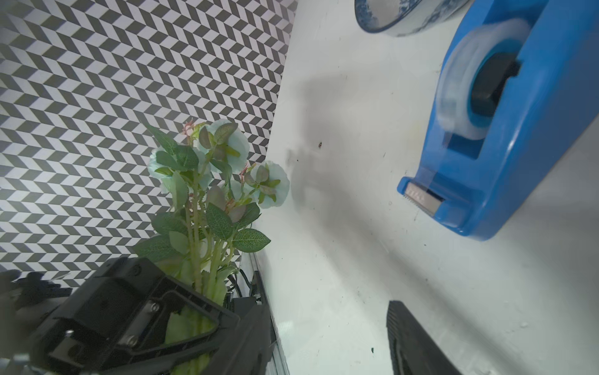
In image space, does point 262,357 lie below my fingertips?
Yes.
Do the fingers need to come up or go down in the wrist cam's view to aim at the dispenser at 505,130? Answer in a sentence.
To point straight at the dispenser at 505,130, the robot's hand shifts in its camera picture up.
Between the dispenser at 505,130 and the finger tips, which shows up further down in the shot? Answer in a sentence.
In the shot, the finger tips appear further down.
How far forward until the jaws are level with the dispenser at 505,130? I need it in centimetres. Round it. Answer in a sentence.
Ignoring sideways offset, the dispenser at 505,130 is ahead of the fingertips along the gripper's pointing direction by 4 centimetres.
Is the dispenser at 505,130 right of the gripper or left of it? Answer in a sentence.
Relative to my fingers, the dispenser at 505,130 is on my right.
